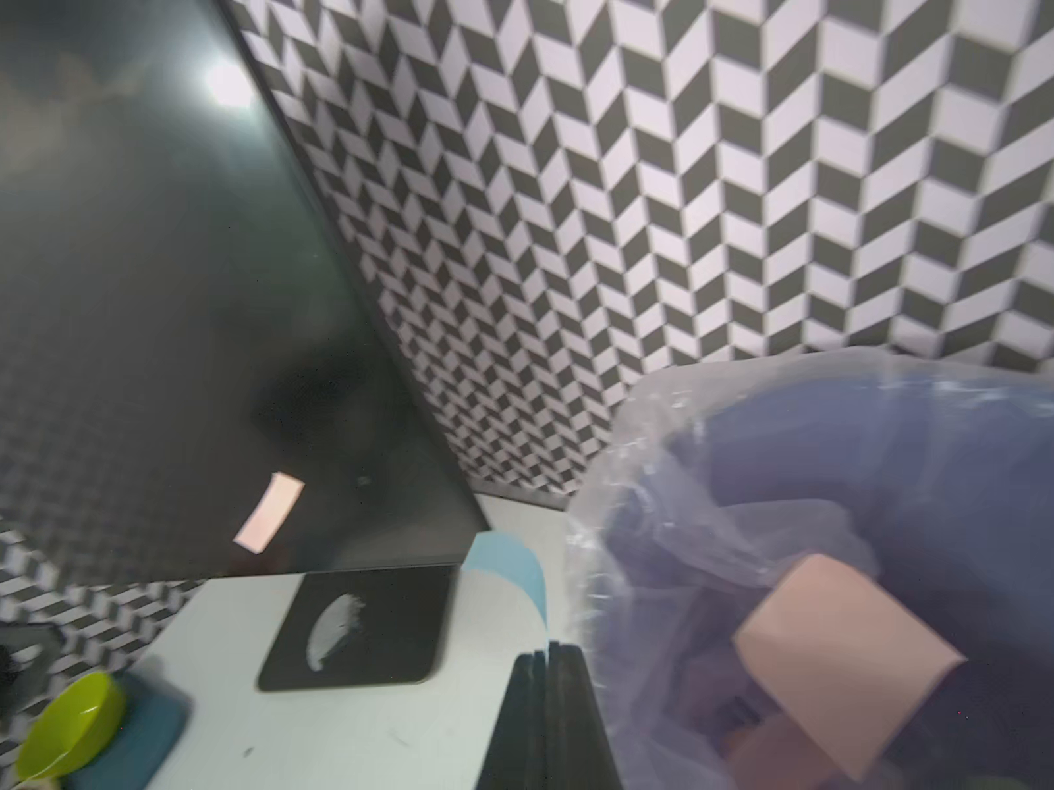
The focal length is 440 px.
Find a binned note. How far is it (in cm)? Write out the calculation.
Pixel: (842, 658)
Edges: (788, 715), (892, 597)
Span in pixels = sqrt((892 - 788)**2 + (715 - 597)**2) = 157 px
Actual span ~ 7.4 cm
Depth = focal length * actual span / span in pixels = 440 * 7.4 / 157 = 20.7 cm
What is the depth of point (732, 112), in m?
0.26
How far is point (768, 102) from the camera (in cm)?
24.5
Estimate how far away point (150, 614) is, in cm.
70.0
